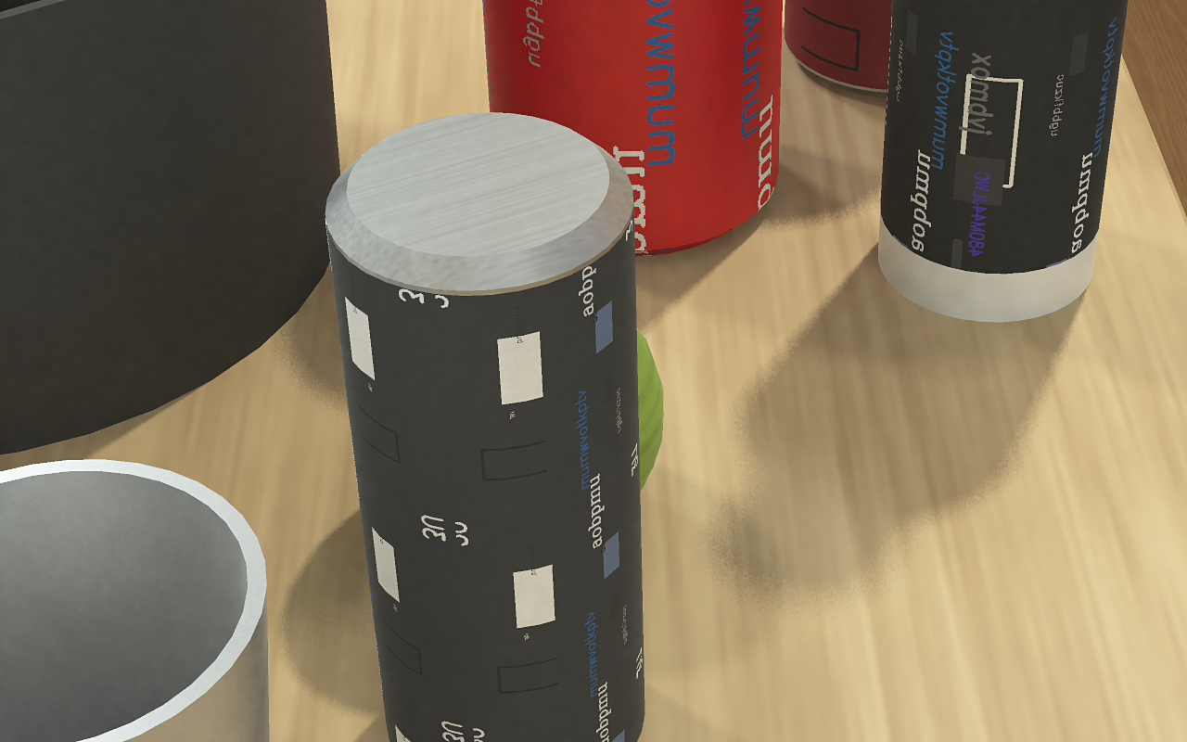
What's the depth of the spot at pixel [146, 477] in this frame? About 15.1 inches from the camera.
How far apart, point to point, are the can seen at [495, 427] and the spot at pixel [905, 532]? Close to 6.1 inches.
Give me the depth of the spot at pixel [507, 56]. Maybe 22.9 inches.
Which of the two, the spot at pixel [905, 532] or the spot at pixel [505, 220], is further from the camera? The spot at pixel [905, 532] is further.
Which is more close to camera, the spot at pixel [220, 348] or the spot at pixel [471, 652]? Going with the spot at pixel [471, 652].
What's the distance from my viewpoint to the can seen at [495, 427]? Its depth is about 15.4 inches.
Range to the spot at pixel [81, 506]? That's 15.3 inches.
